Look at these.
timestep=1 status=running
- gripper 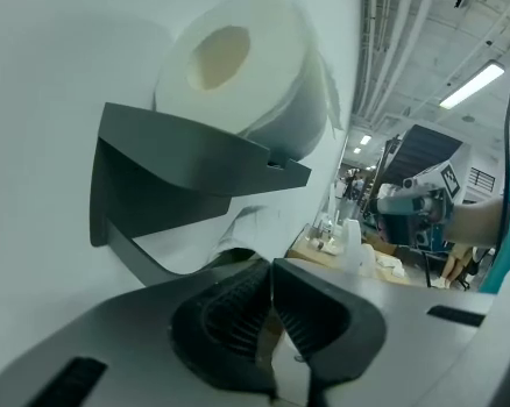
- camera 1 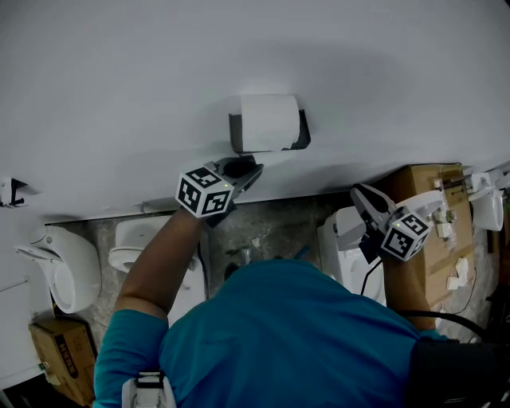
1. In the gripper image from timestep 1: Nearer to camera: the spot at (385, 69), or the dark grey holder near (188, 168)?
The dark grey holder near (188, 168), by the look of it.
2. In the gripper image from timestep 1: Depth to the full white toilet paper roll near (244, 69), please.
About 6.4cm from the camera.
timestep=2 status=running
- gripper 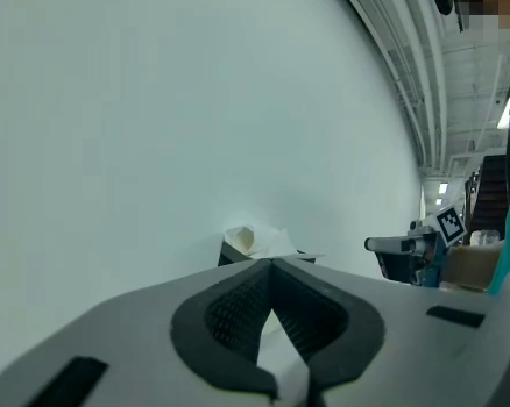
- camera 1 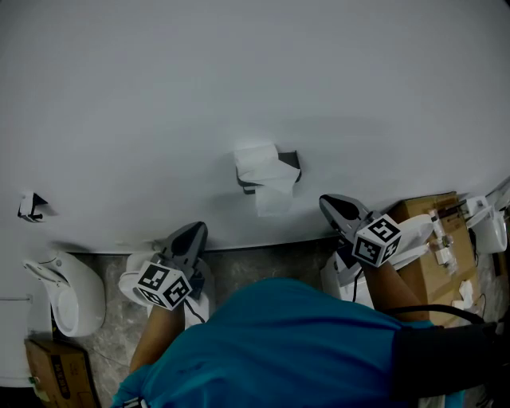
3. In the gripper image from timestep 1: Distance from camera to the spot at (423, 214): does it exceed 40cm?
No.
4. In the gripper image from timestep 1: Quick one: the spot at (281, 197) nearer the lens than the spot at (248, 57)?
No.
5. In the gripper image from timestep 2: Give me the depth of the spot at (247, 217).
Close to 34.5cm.
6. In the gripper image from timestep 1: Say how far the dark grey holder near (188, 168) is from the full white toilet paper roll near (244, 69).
Estimated: 5.1cm.
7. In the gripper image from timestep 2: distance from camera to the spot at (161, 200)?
About 24.8cm from the camera.
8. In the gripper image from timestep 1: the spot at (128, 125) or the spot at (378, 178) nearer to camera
The spot at (128, 125).
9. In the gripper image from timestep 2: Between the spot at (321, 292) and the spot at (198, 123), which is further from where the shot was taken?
The spot at (198, 123), I'd say.
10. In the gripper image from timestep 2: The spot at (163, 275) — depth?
It's 25.8cm away.
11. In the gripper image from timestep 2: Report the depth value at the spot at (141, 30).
17.5cm or so.
